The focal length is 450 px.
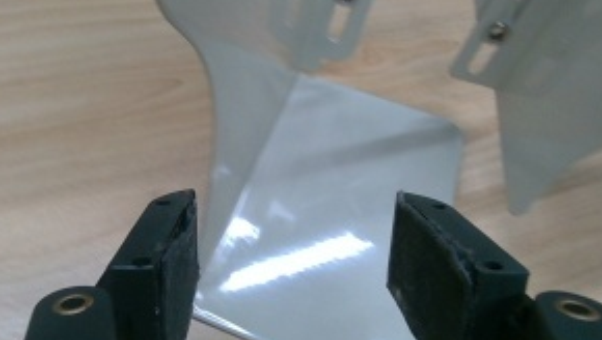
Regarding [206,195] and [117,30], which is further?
[117,30]

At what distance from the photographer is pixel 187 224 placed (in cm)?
9.0

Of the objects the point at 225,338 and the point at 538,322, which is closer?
the point at 538,322

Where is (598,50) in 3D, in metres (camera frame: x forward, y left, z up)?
(0.177, -0.106, 0.042)

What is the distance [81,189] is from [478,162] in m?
0.175

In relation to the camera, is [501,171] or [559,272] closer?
[559,272]

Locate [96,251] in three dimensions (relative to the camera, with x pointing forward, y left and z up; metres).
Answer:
(0.154, 0.074, -0.029)

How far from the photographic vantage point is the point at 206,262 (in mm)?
161

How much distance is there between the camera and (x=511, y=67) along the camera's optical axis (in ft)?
0.685

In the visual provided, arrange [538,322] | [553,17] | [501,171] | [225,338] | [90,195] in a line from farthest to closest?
[501,171] → [553,17] → [90,195] → [225,338] → [538,322]

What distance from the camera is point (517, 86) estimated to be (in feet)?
0.682

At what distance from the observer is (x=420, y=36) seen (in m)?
0.272

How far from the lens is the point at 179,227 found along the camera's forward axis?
3.44 inches

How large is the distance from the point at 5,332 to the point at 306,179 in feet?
0.408

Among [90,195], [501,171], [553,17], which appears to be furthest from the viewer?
[501,171]

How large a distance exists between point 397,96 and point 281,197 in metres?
0.090

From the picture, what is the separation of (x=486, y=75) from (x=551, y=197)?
0.205ft

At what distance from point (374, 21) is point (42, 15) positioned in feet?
0.592

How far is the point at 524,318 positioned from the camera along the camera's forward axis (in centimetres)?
7.1

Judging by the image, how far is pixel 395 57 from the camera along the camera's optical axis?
0.256m

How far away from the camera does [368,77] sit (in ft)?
0.791

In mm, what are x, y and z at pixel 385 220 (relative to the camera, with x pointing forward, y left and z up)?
(189, -34, -21)

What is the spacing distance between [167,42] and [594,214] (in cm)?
21.7
